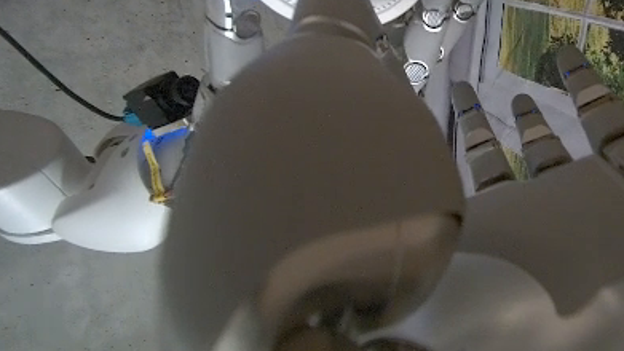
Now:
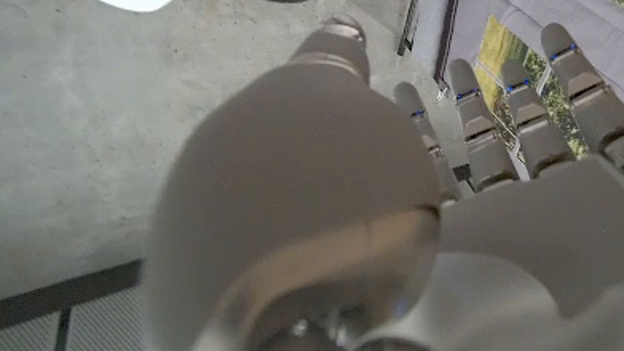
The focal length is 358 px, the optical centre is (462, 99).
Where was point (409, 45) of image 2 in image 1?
hidden
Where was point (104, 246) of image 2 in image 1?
out of view
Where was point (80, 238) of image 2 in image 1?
out of view
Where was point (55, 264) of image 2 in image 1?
out of view
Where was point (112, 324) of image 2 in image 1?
out of view
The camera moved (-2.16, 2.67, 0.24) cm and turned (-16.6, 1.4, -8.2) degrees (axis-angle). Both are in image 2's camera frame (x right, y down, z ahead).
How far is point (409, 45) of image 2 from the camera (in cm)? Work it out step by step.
In image 1: hidden, so can't triangulate
Depth by eye ≈ 111.1 cm
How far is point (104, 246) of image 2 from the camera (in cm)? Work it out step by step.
In image 1: out of view, so can't triangulate
Depth by eye ≈ 117.8 cm
